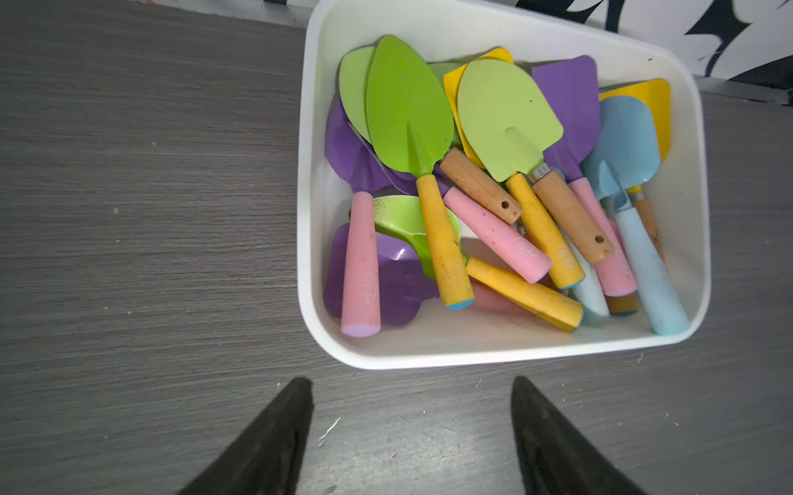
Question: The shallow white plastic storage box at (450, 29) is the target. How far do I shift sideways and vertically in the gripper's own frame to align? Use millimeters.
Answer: right 35 millimeters and up 125 millimeters

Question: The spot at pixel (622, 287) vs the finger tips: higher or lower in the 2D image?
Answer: higher

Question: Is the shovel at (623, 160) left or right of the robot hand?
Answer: right

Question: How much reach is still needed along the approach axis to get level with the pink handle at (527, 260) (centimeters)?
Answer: about 12.1 centimeters

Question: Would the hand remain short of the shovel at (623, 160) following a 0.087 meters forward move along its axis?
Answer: yep

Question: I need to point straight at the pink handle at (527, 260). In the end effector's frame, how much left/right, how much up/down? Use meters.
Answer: right 0.095 meters and down 0.023 meters

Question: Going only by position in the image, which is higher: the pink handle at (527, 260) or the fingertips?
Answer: the pink handle at (527, 260)

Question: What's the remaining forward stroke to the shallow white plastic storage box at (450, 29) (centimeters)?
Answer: about 19.0 centimeters

